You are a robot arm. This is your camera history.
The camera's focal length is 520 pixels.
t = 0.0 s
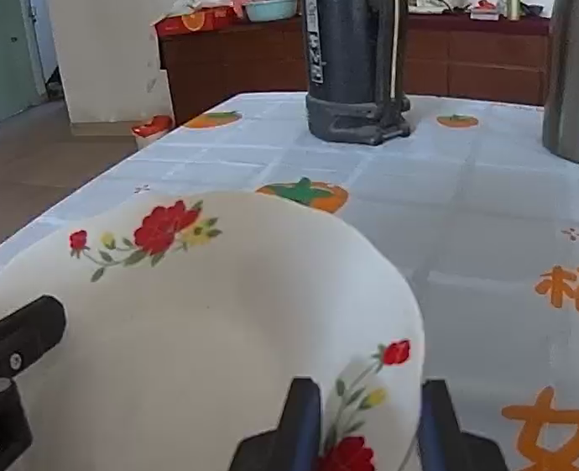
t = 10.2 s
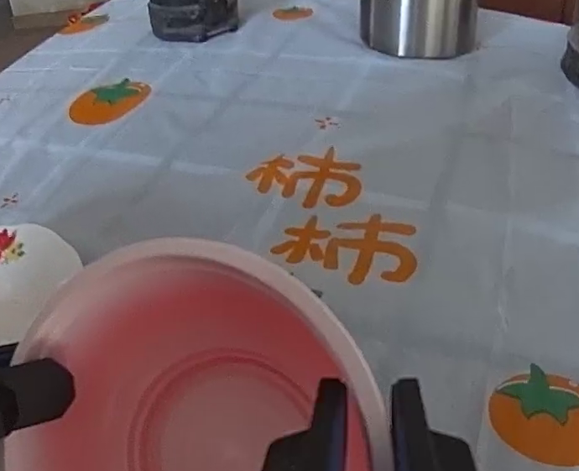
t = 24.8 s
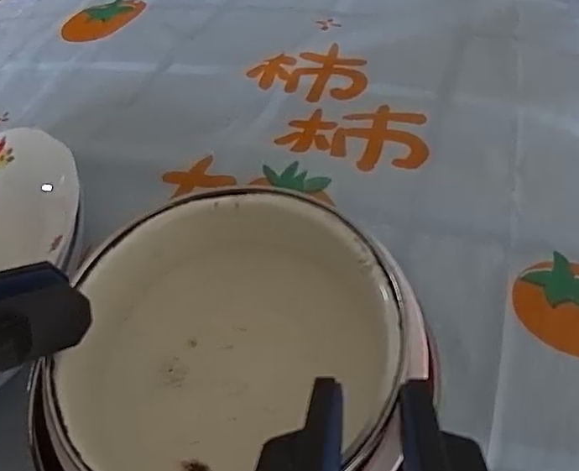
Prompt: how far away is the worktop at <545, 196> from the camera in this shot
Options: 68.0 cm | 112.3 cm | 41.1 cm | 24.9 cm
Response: 24.9 cm

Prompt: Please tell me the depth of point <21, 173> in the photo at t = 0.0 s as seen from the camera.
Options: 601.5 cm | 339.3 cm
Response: 339.3 cm

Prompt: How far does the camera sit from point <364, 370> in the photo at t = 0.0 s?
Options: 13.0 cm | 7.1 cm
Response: 13.0 cm

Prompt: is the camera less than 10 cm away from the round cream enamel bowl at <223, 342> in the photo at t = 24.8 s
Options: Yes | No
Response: No

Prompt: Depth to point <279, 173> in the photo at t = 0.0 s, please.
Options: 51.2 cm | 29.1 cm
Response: 51.2 cm

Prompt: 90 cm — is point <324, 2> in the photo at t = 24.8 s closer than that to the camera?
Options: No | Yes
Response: Yes

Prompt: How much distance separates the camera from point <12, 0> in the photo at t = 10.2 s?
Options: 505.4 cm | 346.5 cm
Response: 346.5 cm

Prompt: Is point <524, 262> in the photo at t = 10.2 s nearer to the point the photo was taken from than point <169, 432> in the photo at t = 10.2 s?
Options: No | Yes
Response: No

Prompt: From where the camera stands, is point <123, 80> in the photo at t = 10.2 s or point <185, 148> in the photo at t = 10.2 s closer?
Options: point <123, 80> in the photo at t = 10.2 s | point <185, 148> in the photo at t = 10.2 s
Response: point <185, 148> in the photo at t = 10.2 s

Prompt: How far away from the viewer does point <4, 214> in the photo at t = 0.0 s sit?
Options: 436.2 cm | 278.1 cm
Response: 278.1 cm

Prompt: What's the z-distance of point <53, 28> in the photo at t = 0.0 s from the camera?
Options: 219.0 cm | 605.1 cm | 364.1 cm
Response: 364.1 cm

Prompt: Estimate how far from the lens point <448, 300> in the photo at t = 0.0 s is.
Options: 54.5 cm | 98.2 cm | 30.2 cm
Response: 30.2 cm

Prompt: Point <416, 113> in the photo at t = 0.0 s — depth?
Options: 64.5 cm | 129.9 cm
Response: 64.5 cm

